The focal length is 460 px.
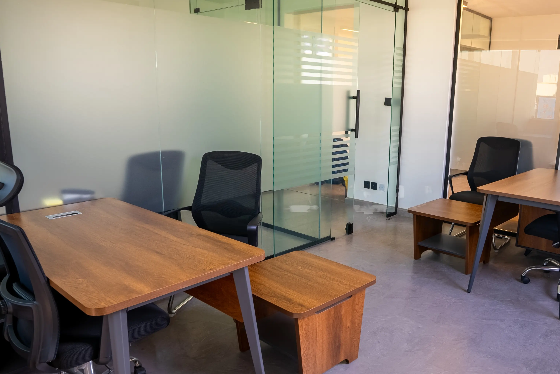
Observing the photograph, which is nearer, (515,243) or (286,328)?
(286,328)

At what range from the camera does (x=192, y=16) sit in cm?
343

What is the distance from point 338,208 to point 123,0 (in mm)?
2877

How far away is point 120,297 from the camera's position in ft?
5.53

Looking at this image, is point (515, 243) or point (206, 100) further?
point (515, 243)

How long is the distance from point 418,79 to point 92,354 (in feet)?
15.6

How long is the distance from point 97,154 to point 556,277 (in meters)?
3.83

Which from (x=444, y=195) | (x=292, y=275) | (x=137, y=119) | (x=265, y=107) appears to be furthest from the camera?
(x=444, y=195)

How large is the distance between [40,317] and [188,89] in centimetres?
212

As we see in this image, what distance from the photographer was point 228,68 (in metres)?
3.73

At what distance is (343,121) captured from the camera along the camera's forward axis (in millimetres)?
4906

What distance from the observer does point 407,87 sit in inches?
221

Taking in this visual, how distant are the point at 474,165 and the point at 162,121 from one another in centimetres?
330

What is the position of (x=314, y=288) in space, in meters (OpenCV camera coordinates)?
(0.19, 0.55, 2.46)

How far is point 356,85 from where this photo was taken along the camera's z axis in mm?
4953

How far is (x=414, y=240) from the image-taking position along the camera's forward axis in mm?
4246

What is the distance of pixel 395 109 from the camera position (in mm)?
5655

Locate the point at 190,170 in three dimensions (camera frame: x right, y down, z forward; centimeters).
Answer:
(-68, -13, 362)

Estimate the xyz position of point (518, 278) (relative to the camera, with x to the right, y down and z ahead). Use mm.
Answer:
(2083, 795, 3823)

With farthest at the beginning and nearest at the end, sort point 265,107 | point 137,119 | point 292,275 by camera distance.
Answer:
point 265,107, point 137,119, point 292,275

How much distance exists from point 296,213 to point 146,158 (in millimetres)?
1627

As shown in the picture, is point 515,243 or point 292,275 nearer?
point 292,275

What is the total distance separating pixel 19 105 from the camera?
2.83 m
